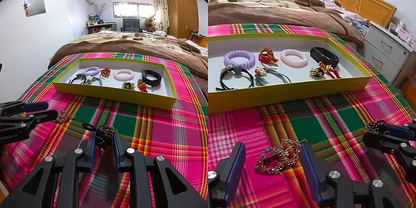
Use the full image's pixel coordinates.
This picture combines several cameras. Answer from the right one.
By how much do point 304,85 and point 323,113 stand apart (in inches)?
1.91

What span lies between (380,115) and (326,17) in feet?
3.10

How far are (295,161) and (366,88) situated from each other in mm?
226

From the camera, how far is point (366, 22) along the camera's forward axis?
1.28 m

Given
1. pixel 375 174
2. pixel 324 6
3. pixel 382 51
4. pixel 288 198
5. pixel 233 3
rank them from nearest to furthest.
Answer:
pixel 288 198 → pixel 375 174 → pixel 233 3 → pixel 382 51 → pixel 324 6

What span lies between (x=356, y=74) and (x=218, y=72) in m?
0.26

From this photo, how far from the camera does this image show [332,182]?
3.00 inches

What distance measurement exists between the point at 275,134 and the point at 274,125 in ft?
0.04

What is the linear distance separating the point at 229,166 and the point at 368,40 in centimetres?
123.1

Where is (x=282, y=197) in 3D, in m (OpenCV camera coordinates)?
(-0.021, 0.083, 0.113)

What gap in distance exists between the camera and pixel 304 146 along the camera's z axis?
0.11 m

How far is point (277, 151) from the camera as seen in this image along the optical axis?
0.448 feet

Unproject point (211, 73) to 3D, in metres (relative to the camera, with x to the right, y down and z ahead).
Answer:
(-0.144, -0.047, 0.182)

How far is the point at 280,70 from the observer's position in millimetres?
234

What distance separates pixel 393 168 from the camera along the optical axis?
0.18 m

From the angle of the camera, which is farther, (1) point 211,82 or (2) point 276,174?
(1) point 211,82

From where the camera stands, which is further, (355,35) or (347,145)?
(355,35)

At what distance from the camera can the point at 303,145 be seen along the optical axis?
11.3 cm

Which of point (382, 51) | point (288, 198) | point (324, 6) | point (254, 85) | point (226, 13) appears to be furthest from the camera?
point (324, 6)

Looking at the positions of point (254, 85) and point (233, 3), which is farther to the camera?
point (233, 3)

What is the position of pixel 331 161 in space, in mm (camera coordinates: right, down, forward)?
(24, 62, 158)

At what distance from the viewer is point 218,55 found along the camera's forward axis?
0.21 m

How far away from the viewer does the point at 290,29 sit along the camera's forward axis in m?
0.41
